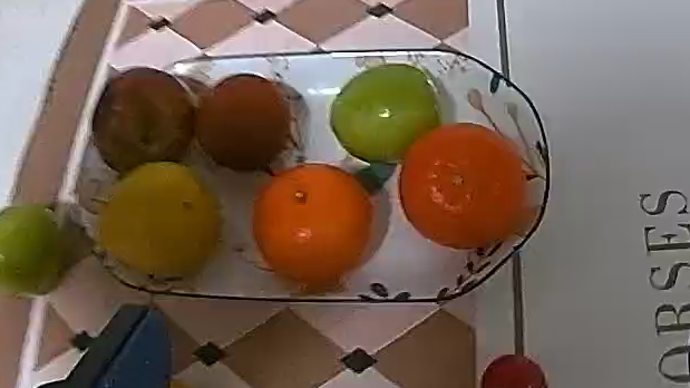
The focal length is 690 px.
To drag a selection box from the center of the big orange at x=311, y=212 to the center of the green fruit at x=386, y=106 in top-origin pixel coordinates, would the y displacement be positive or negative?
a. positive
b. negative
b
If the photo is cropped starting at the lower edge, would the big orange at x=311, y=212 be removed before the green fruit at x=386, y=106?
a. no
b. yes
b
